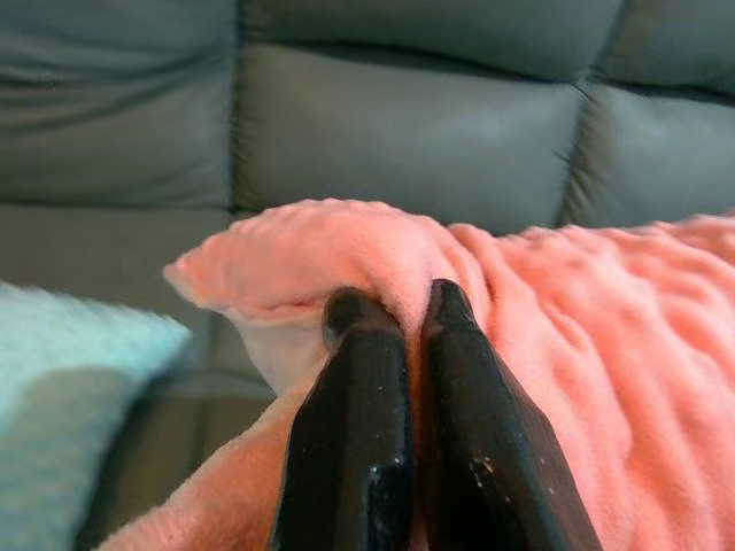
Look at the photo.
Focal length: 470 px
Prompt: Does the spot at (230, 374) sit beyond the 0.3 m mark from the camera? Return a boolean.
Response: true

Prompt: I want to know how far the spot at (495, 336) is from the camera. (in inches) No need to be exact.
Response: Looks like 4 in.

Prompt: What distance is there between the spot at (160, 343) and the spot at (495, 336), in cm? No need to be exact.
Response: Approximately 39 cm.

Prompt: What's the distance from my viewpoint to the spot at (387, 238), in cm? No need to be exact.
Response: Maybe 10 cm.

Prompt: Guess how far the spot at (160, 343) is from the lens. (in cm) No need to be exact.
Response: Around 43 cm.

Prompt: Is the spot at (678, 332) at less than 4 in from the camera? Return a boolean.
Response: false

